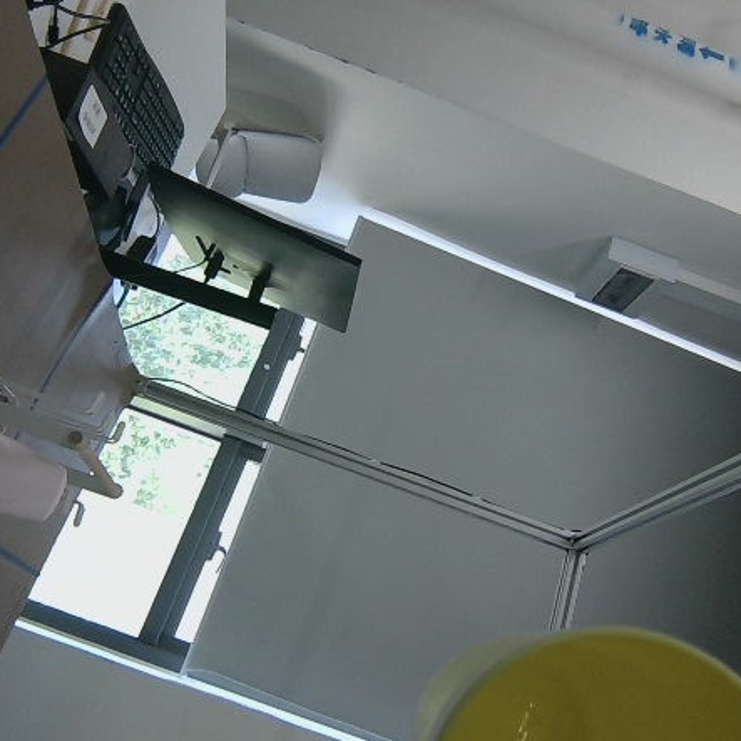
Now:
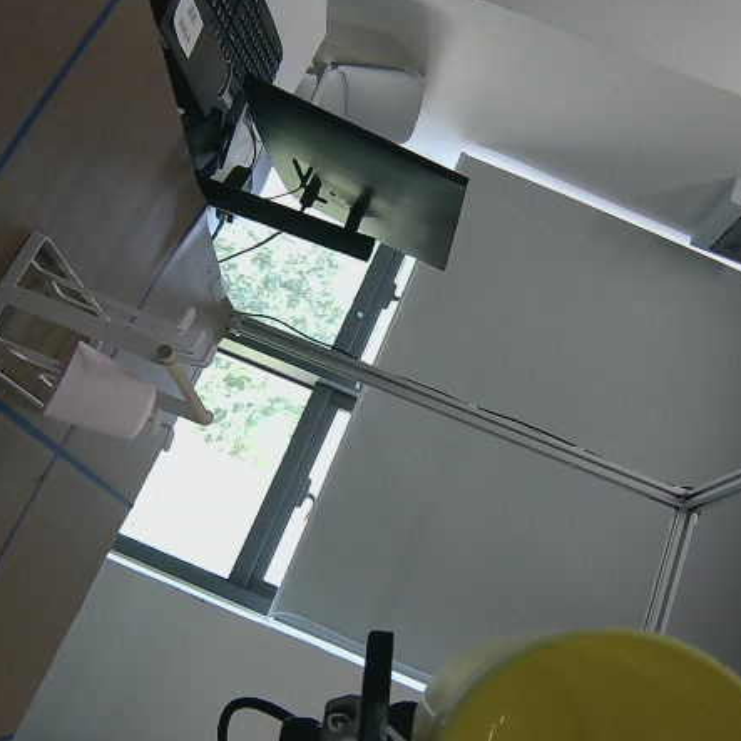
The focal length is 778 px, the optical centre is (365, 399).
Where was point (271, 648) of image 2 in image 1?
[184, 707]
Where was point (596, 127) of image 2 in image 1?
[484, 191]
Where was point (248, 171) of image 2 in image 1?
[152, 240]
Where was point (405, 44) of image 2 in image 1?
[303, 111]
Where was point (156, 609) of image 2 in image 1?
[63, 675]
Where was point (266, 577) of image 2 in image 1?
[178, 634]
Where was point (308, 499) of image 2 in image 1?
[219, 552]
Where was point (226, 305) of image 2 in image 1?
[132, 371]
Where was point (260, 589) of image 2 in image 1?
[171, 647]
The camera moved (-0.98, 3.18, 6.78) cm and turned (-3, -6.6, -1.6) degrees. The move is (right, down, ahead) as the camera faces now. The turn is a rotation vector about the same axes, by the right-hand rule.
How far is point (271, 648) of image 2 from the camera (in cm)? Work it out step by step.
Match in image 1: (184, 707)
Lens distortion: small
With the camera's turn undone = (184, 707) rotated by (3, 6.6, 1.6) degrees = (271, 651)
Parallax in y = 651 - 648 = 3 px, too small to triangulate
Depth by eye ~ 234.1 cm
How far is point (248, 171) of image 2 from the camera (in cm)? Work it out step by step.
Match in image 1: (152, 240)
Lens distortion: small
With the camera's turn undone = (152, 240) rotated by (3, 6.6, 1.6) degrees = (249, 197)
Parallax in y = 197 - 171 = 26 px
Pixels from centre = 197 - 399 = -202 px
Depth = (focal length * move down - pixels from centre * move ahead) / parallax = (778 * 3.18 - (-202) * 6.78) / 26 = (2474.04 - (-1369.56)) / 26 = 3843.6 / 26 = 147.8 cm
